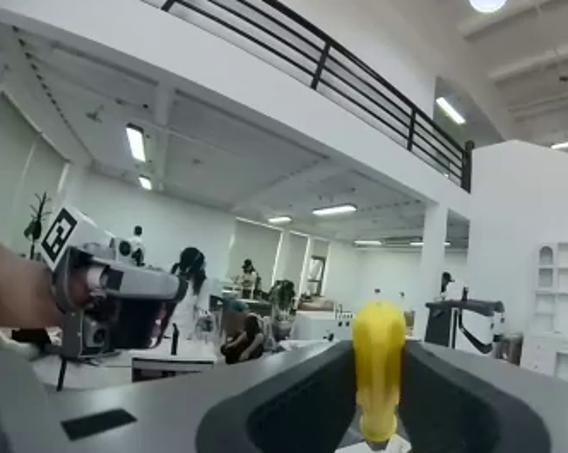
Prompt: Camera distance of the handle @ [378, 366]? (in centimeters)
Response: 10.3

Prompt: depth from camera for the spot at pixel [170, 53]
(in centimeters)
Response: 175.8

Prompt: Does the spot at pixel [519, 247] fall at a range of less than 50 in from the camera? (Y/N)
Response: N

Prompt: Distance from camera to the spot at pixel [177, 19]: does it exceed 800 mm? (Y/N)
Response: Y

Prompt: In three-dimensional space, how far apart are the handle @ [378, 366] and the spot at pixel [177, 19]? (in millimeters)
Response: 2455

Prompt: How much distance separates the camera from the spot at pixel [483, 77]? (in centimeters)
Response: 383.3

